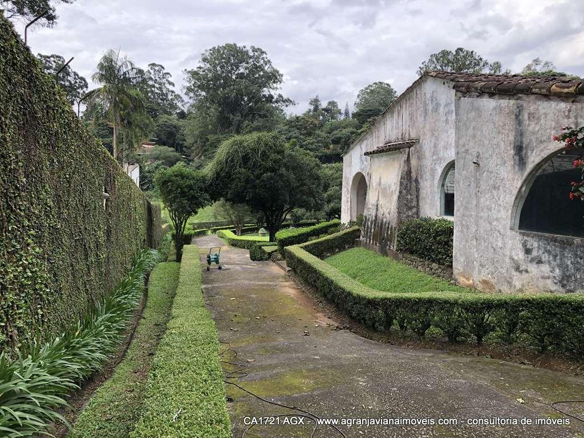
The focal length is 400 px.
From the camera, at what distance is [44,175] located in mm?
4816

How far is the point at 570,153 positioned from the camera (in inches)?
270

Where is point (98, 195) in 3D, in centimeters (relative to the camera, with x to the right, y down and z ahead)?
(-369, -46, 767)

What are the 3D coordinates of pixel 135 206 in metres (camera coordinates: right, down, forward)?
(-5.35, -0.43, 13.70)

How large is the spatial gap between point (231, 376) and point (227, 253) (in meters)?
17.6

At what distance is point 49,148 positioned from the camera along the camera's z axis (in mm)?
5109

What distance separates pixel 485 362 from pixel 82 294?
5.95m

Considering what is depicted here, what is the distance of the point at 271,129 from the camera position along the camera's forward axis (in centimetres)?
5116

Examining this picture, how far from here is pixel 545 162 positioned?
23.7 ft

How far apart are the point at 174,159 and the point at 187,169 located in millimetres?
32830

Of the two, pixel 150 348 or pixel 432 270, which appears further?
pixel 432 270

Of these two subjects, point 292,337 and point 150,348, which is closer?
point 150,348

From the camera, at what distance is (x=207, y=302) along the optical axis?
33.9ft

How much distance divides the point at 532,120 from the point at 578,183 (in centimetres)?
199

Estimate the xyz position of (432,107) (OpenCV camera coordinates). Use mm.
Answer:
(4271, -3379, 12172)

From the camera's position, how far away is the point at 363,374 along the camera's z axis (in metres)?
4.88

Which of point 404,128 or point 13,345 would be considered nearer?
point 13,345

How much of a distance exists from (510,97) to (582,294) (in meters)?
4.32

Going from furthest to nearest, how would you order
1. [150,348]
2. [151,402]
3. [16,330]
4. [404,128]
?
[404,128], [150,348], [16,330], [151,402]

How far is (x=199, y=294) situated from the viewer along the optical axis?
322 inches

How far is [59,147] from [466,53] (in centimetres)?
5654

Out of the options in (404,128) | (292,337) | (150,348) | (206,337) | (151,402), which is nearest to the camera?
(151,402)

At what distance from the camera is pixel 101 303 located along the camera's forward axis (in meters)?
7.13
